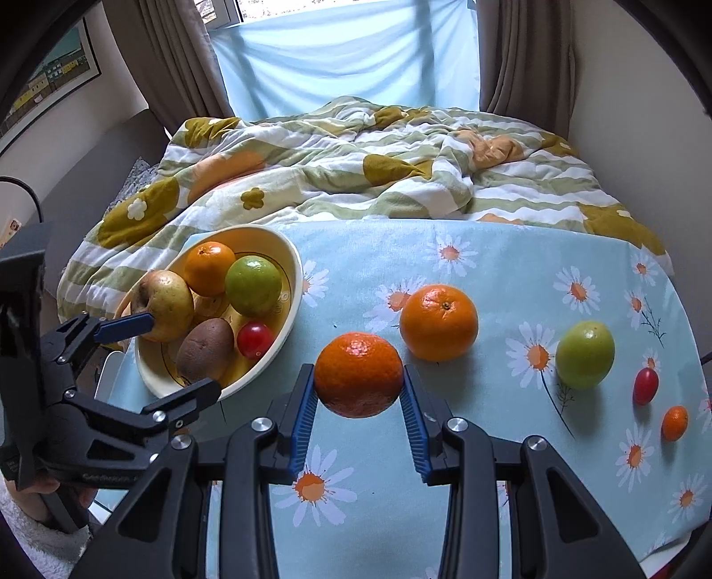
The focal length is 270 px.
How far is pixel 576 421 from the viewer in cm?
15.2

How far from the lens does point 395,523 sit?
0.14 m

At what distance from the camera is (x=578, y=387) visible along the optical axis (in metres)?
0.15

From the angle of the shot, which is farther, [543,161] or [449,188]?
[543,161]

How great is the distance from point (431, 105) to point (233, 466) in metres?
1.54

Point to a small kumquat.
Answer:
(675, 423)

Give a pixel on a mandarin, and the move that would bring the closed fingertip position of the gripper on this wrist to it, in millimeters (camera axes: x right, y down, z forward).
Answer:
[358, 374], offset (0, -10, -28)

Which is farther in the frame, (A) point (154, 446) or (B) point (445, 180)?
(B) point (445, 180)

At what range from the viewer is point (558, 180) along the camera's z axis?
564mm

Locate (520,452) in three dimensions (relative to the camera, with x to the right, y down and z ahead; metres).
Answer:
(0.052, 0.047, 0.066)

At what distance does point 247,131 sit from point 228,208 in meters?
0.31

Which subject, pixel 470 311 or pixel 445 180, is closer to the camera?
pixel 470 311

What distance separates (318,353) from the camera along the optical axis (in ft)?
0.73

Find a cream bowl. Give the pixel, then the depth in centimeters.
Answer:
[292, 267], 24.3 centimeters

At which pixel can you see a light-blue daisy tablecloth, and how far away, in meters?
[467, 250], 0.259 meters

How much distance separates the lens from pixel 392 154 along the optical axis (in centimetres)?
72.5

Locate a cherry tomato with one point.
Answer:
[645, 385]

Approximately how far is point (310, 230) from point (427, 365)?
7.86 inches

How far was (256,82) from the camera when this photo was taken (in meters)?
1.02

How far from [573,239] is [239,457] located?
370 mm

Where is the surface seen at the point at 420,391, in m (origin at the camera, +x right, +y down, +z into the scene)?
(0.024, 0.033, 0.097)

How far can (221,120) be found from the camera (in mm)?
763

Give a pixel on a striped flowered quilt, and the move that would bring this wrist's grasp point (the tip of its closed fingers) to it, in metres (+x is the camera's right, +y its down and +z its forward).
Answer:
[356,169], offset (0.000, -0.370, 0.493)
